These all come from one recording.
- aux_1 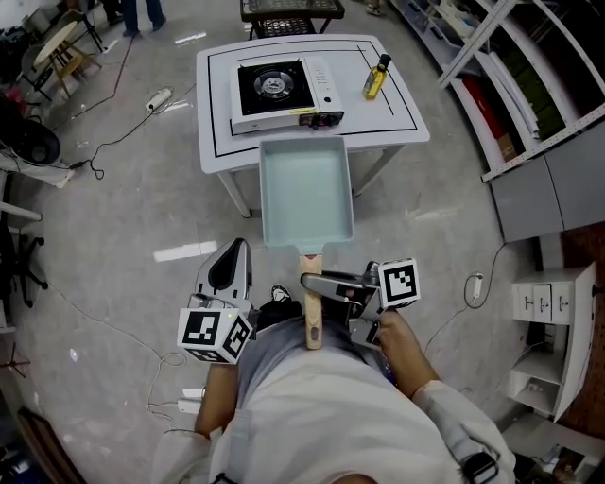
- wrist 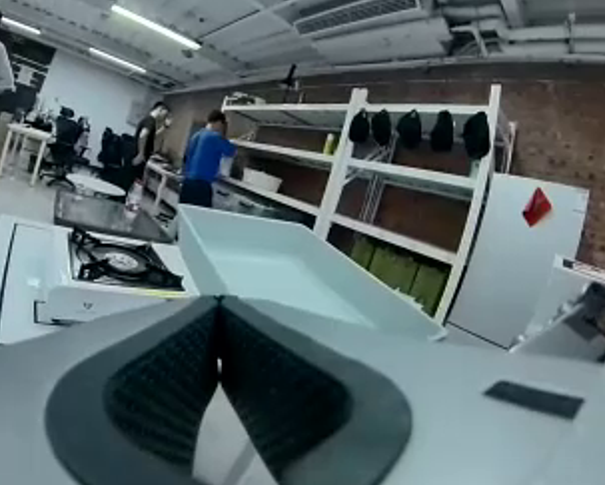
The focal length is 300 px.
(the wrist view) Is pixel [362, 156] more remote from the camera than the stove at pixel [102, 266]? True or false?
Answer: true
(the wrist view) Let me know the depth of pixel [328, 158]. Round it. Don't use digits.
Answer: eight feet
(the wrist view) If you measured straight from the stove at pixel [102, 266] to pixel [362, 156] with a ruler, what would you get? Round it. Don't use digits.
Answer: eight feet
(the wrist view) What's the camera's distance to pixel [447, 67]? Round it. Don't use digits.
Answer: eight feet
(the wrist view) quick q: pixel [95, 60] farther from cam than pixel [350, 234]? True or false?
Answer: true
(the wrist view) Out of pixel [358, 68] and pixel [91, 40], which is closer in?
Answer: pixel [358, 68]
